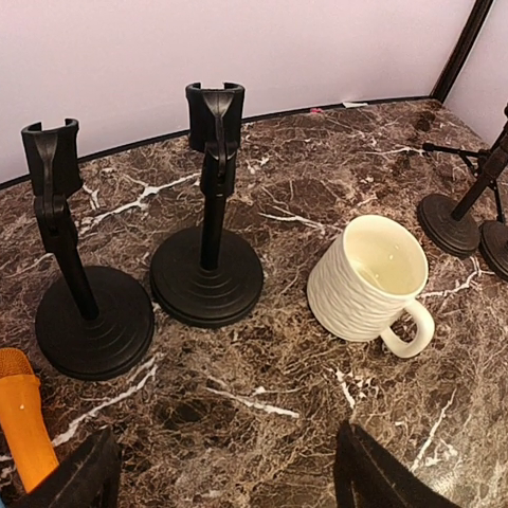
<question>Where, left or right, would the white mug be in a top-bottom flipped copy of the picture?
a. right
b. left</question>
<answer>a. right</answer>
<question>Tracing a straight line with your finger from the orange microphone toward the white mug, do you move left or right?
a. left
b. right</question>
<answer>b. right</answer>
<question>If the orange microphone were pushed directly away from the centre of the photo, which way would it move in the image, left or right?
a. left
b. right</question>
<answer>a. left</answer>
